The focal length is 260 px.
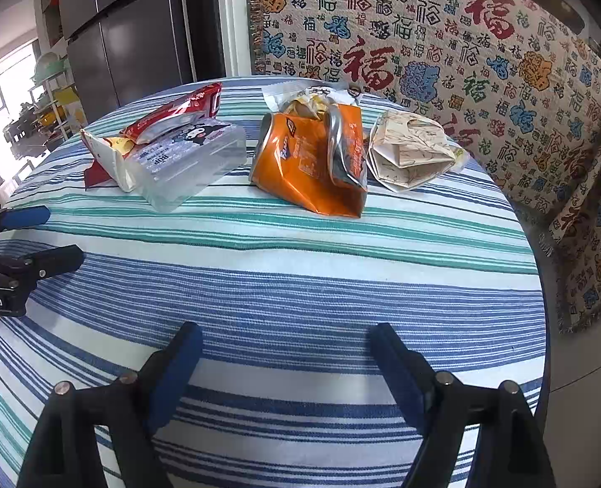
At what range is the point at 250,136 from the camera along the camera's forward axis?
23.5 cm

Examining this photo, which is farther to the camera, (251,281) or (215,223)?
(215,223)

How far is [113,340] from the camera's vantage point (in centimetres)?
10.3

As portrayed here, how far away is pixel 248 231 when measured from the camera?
0.15 metres

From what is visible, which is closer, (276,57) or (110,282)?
(110,282)

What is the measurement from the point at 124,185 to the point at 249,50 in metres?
0.56

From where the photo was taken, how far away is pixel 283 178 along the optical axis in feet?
0.51

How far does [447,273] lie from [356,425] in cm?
10.4

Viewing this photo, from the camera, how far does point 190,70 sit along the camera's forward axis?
1.809 feet

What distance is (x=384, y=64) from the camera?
1.452ft

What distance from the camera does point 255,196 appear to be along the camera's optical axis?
0.574ft

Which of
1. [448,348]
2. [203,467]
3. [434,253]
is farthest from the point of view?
[434,253]

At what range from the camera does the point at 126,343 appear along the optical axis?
0.339 ft

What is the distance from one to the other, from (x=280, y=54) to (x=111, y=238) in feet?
1.93

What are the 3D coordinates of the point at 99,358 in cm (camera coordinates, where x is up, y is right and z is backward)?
(-6.0, -10.6, -9.5)

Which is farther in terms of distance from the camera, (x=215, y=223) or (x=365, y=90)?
(x=365, y=90)

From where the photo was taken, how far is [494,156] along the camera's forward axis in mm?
470

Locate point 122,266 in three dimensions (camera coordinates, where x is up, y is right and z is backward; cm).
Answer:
(-1.4, -11.1, -13.2)

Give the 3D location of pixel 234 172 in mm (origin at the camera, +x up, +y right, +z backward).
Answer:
(56, -52, -193)

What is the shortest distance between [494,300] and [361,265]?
96 millimetres

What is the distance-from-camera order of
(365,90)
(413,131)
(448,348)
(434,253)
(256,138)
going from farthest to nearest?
1. (365,90)
2. (256,138)
3. (413,131)
4. (434,253)
5. (448,348)

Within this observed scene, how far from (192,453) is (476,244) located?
216 millimetres

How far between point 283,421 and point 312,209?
125mm
